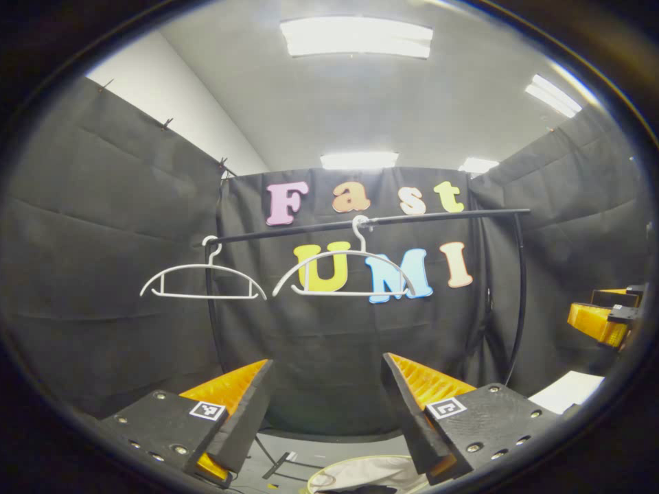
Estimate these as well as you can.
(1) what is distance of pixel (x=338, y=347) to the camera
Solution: 103.2 centimetres or so.
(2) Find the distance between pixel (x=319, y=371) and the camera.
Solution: I'd estimate 98.4 centimetres.
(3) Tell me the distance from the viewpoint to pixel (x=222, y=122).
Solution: The depth is 180.0 centimetres.
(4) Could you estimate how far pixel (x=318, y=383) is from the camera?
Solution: 96.0 centimetres or so.
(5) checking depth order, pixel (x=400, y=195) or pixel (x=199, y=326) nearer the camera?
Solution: Pixel (x=199, y=326).
